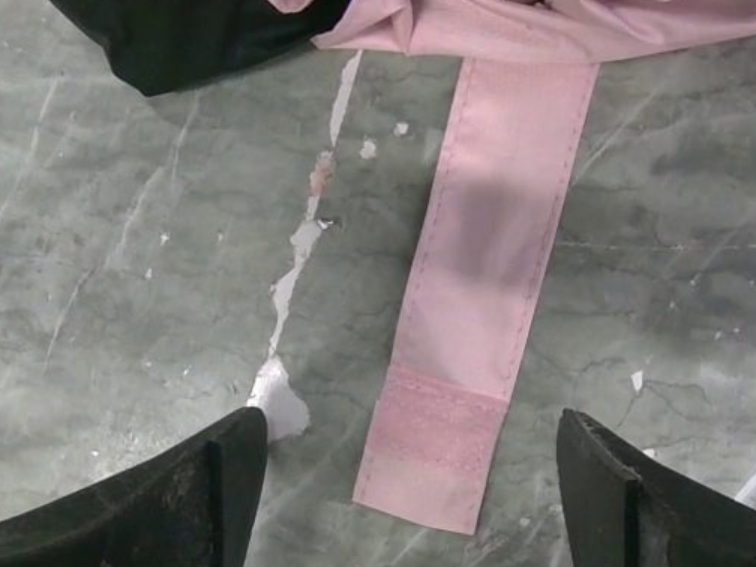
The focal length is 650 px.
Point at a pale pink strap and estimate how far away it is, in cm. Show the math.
Pixel: (519, 108)
Endpoints: (413, 520), (530, 66)
Size in pixels = sqrt((530 - 413)^2 + (520 - 66)^2) = 469 px
True size: about 10.8 cm
Depth = focal length * true size / size in pixels = 650 * 10.8 / 469 = 15.0 cm
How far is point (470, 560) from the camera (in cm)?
15.7
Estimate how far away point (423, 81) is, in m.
0.147
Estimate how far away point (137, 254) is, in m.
0.153
